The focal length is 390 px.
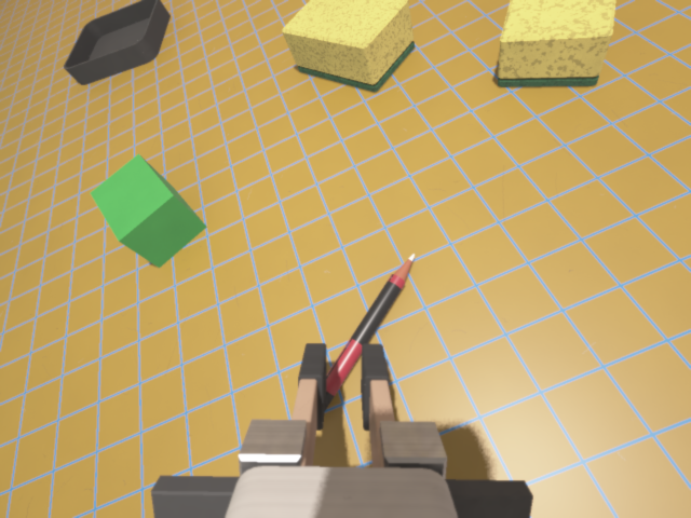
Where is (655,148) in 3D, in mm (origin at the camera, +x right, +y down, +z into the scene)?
(171, -61, 213)

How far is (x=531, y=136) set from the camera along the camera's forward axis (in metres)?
0.240

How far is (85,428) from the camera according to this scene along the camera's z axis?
0.760 ft

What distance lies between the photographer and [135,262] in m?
0.288

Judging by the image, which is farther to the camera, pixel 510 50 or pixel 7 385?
pixel 7 385

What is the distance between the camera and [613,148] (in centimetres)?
22.0

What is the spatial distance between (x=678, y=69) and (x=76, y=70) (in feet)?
1.827

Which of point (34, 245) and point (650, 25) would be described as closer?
point (650, 25)

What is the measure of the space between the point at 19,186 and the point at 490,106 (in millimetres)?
445

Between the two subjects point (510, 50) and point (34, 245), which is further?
point (34, 245)

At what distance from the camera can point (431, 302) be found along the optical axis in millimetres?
207

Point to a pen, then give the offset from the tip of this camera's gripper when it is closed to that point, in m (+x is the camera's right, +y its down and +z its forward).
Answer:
[365, 330], offset (0.011, -0.012, 0.027)

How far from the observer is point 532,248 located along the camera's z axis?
0.674 ft

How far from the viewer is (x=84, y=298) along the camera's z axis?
28.5 cm

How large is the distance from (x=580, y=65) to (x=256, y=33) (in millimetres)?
307

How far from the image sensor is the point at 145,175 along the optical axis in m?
0.271

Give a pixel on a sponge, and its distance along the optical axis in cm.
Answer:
[351,40], 27.4 cm

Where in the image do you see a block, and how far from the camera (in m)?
[147, 212], 0.252 m

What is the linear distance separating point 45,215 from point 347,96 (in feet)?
0.955

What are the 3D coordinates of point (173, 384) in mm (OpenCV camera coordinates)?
(-102, 75, 229)

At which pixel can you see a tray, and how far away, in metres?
(117, 37), 0.487 metres
